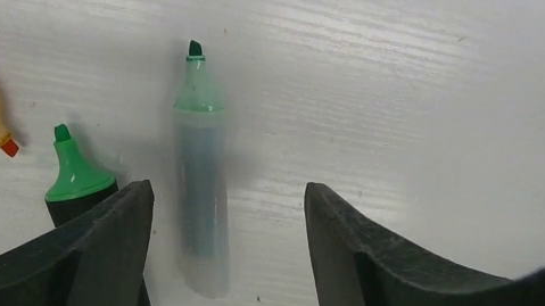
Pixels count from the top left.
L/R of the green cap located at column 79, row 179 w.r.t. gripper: Left.
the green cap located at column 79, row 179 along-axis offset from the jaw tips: 14 mm.
